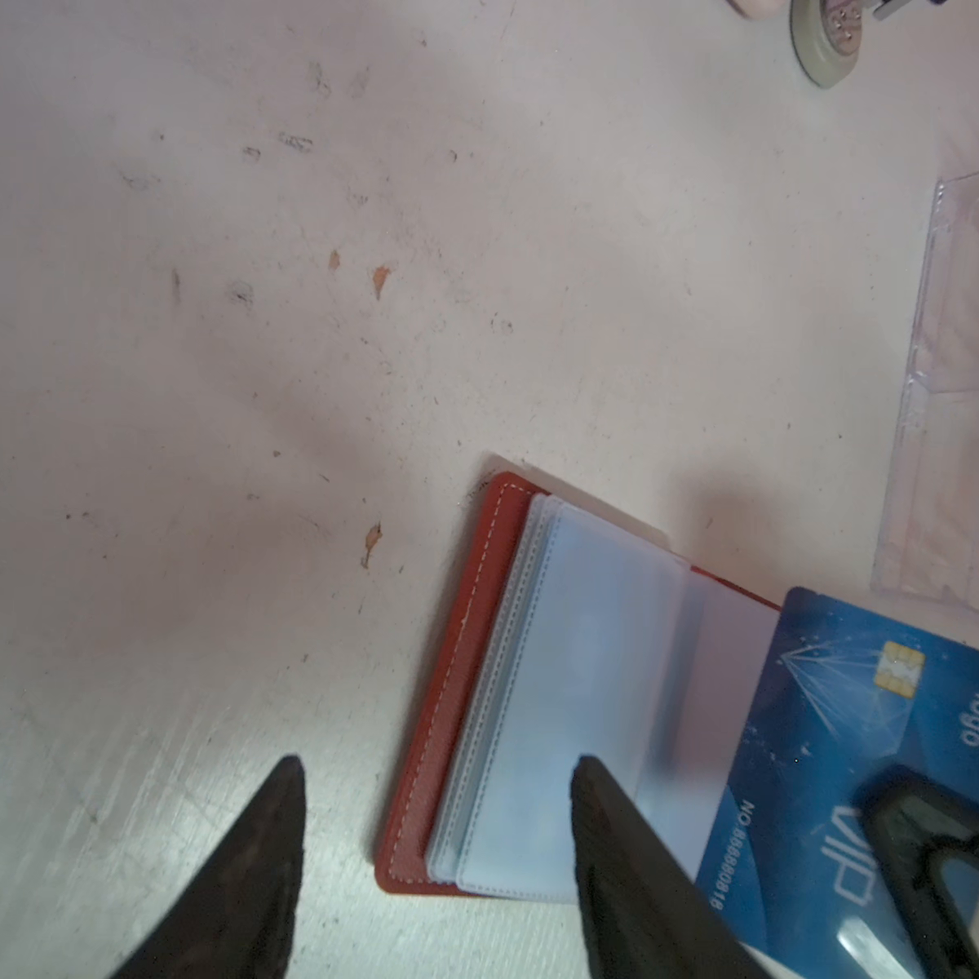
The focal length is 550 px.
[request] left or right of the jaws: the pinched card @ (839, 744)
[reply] Right!
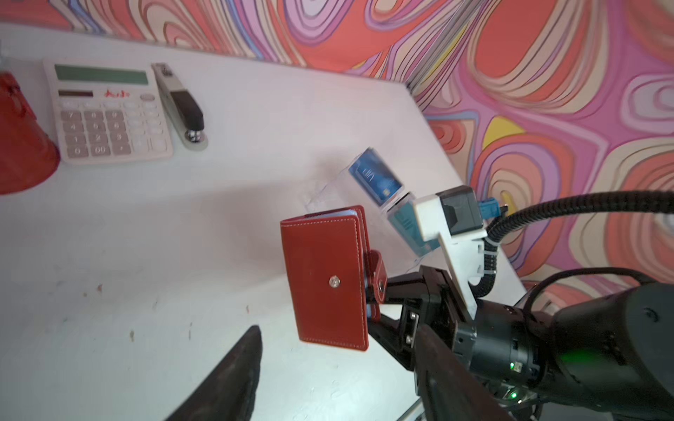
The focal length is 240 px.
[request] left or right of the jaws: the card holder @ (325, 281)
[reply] Left!
